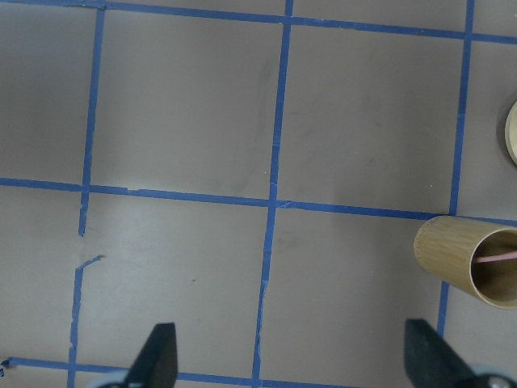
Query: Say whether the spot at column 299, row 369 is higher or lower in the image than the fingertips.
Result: lower
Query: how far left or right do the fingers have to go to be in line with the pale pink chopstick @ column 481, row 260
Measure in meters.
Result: 0.237 meters right
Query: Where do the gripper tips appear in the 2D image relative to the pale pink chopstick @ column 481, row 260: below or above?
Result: below
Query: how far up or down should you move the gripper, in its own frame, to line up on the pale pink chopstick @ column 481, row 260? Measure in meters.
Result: 0.046 meters down
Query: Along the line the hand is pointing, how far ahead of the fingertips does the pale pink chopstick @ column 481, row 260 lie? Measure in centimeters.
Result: 25.9 centimeters
